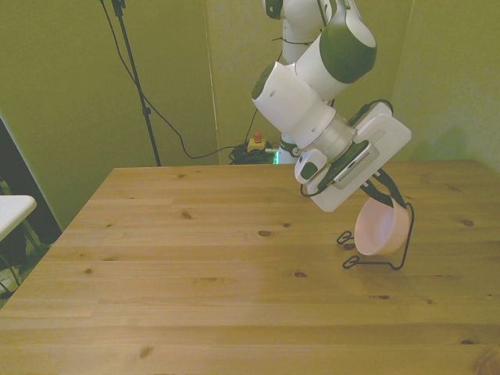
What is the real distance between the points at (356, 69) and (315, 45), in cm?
8.0
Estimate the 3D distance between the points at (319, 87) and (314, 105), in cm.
5.0
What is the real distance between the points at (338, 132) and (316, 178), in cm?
8.8
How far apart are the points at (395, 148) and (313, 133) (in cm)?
14.3
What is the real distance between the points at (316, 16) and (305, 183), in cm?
34.9
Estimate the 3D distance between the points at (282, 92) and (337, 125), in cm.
10.4
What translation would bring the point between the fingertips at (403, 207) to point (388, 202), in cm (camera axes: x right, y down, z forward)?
-3.3, -0.9, -1.2
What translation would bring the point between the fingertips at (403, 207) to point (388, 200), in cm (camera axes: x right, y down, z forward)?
-3.3, -1.3, -1.3
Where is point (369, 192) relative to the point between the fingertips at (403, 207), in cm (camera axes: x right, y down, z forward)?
-6.9, -2.8, -1.5
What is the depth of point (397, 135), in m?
0.505
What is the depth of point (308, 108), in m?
0.483
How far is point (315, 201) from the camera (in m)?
0.558
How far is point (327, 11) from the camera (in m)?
0.525
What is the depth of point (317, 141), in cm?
49.7
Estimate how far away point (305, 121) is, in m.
0.489
